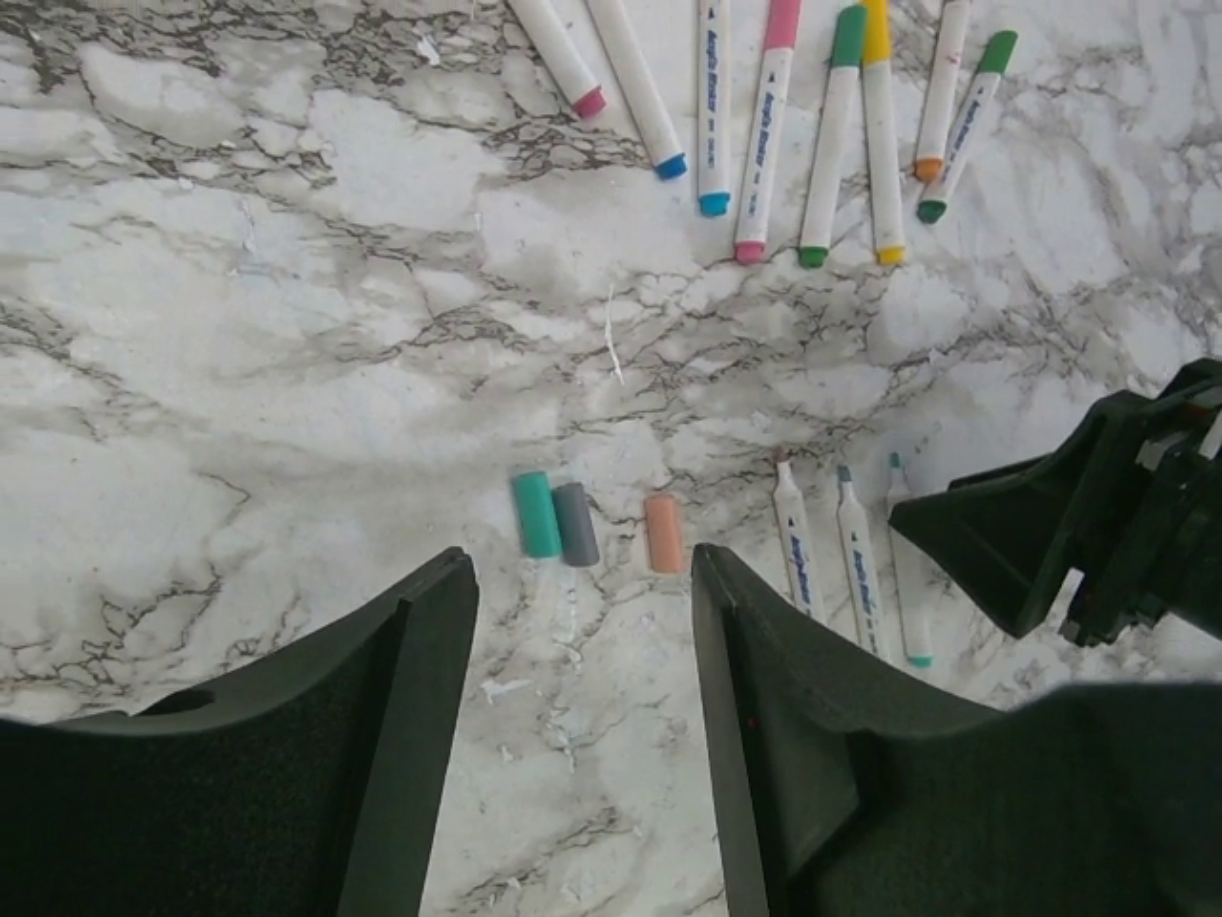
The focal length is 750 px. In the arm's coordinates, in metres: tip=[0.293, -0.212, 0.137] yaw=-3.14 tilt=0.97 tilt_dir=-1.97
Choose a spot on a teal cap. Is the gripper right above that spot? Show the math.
Teal cap: pixel (850, 52)
Where the gripper would land: (414, 520)
Offset right in the image ≈ 0.194 m
Offset up in the image ≈ 0.207 m
Image right, in the arm's axes = (cos(yaw), sin(yaw)) = (cos(-3.14), sin(-3.14)) = (-1.000, -0.002)
Image up, in the arm's axes = (-sin(yaw), cos(yaw)) = (0.002, -1.000)
Move = offset right * image right + offset up * image up = 0.194 * (-1.000, -0.002) + 0.207 * (0.002, -1.000) = (-0.194, -0.207) m
Target = tip + move = (0.293, -0.212) + (-0.194, -0.207) = (0.099, -0.419) m
Distance to move = sqrt((-0.194)^2 + (-0.207)^2) = 0.284 m
Lined up (within 0.02 m)? 0.284 >= 0.02, so no
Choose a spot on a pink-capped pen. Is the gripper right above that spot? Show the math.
Pink-capped pen: pixel (778, 94)
Where the gripper would land: (414, 520)
Offset right in the image ≈ 0.149 m
Offset up in the image ≈ 0.176 m
Image right, in the arm's axes = (cos(yaw), sin(yaw)) = (cos(-3.14), sin(-3.14)) = (-1.000, -0.002)
Image up, in the arm's axes = (-sin(yaw), cos(yaw)) = (0.002, -1.000)
Move = offset right * image right + offset up * image up = 0.149 * (-1.000, -0.002) + 0.176 * (0.002, -1.000) = (-0.149, -0.176) m
Target = tip + move = (0.293, -0.212) + (-0.149, -0.176) = (0.144, -0.388) m
Distance to move = sqrt((-0.149)^2 + (-0.176)^2) = 0.231 m
Lined up (within 0.02 m)? 0.231 >= 0.02, so no
